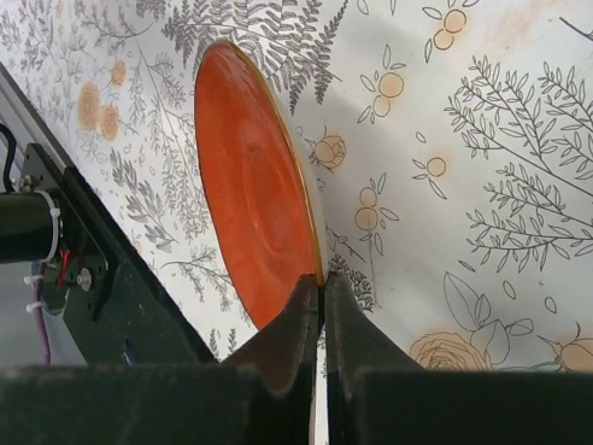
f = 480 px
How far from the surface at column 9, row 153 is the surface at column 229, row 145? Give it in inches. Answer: Around 14.1 in.
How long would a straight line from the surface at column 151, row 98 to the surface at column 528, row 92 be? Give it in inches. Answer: Around 10.1 in.
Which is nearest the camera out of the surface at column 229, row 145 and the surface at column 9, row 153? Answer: The surface at column 229, row 145.
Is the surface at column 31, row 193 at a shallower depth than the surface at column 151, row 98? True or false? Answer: False.
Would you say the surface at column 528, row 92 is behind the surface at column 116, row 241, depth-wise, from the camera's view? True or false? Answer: False.
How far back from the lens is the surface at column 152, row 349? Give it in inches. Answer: Around 14.1 in.
